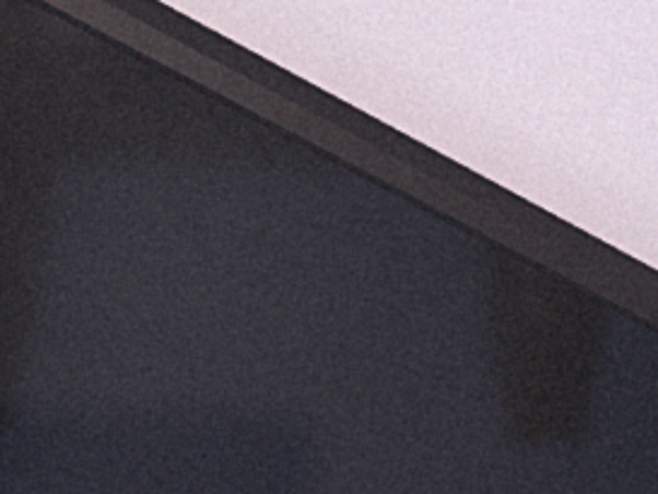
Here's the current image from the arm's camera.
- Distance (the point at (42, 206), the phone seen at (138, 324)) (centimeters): 1.3
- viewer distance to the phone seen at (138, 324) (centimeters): 11.2
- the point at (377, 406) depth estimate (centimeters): 11.7
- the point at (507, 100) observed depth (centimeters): 11.1
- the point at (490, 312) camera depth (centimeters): 11.2
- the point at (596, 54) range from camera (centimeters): 10.9
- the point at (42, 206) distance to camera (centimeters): 10.5
